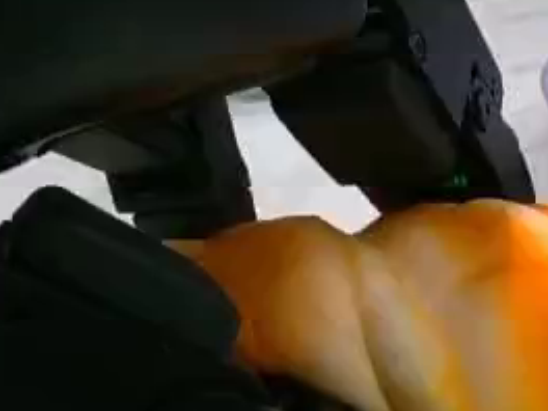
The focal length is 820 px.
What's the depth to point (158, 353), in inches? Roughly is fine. Looks like 4 in.
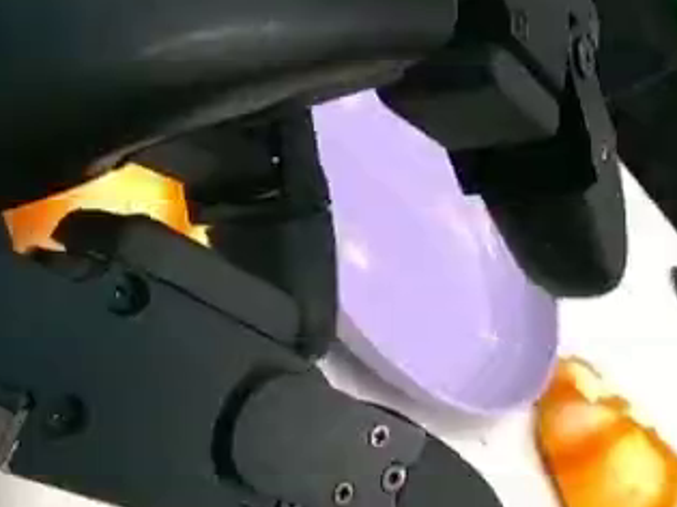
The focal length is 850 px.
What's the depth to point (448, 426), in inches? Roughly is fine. Looks like 15 in.
